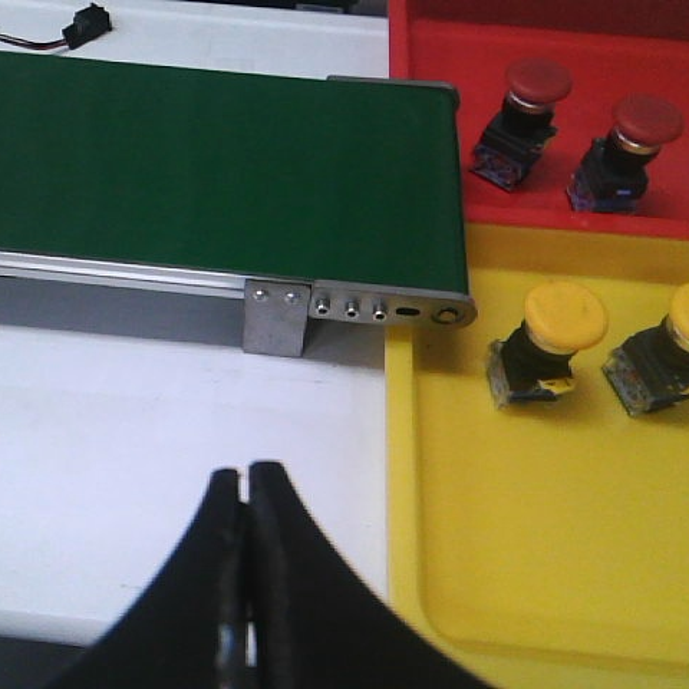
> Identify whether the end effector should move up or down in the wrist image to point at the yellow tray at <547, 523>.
Down.
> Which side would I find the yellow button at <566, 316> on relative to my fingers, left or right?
Right.
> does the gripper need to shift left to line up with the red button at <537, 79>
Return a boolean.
False
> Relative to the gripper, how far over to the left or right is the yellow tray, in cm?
14.7 cm right.
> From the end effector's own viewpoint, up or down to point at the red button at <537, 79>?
Up.
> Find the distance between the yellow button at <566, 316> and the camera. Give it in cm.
33.0 cm.
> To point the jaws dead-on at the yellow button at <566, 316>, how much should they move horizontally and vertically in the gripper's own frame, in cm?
14.6 cm right, 4.0 cm down.
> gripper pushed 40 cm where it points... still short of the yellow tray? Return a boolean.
False
